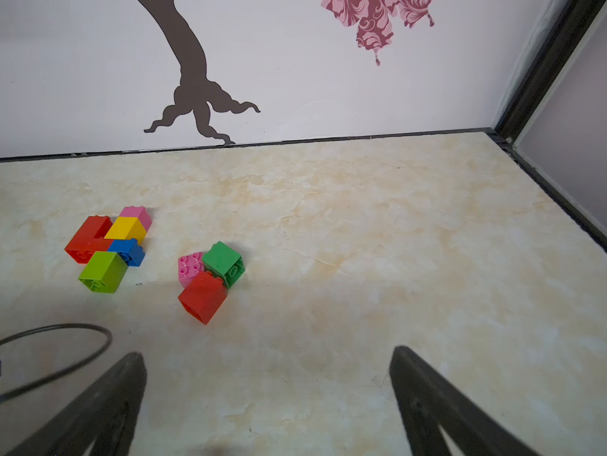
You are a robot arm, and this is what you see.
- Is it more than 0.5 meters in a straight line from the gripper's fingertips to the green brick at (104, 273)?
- No.
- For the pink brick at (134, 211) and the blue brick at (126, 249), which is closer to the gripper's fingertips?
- The blue brick.
